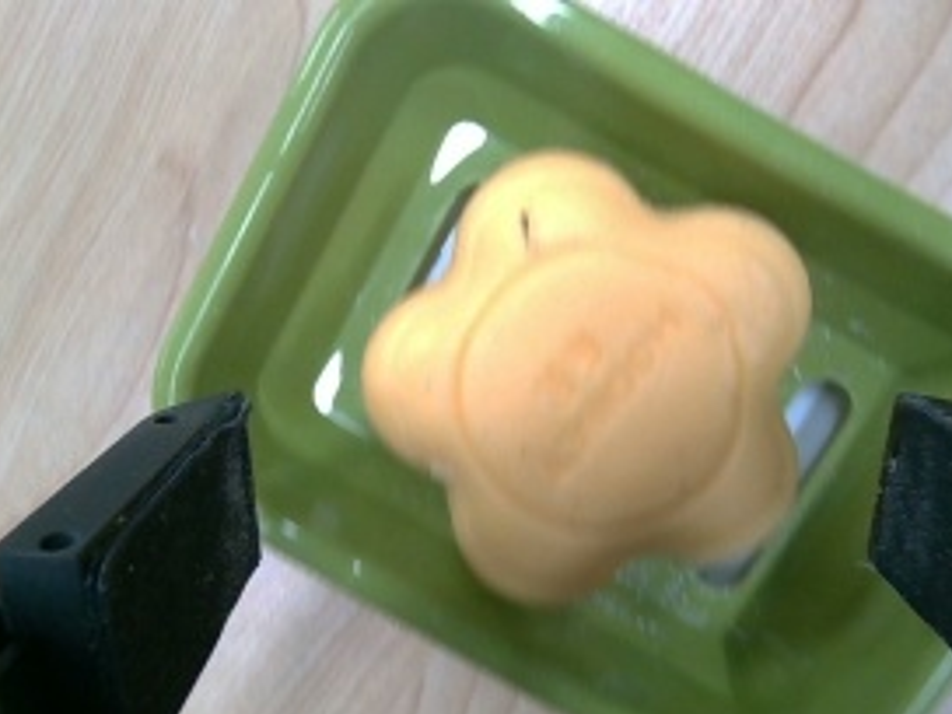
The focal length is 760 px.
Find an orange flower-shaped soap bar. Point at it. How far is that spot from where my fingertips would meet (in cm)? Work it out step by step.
Where the fingertips would meet: pixel (554, 433), depth ≈ 11.2 cm
Orange flower-shaped soap bar: pixel (572, 372), depth ≈ 9.9 cm
Forward = object depth - fingertip depth = 9.9 - 11.2 = -1.3 cm
Right of the fingertips ≈ 0.1 cm
Down from the fingertips ≈ -0.8 cm
Straight-line distance = √(forward² + right² + down²) = √((-1.3)² + 0.1² + (-0.8)²) = 1.5 cm
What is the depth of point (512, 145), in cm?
12.9
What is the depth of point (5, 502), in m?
0.16
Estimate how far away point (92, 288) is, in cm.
15.0
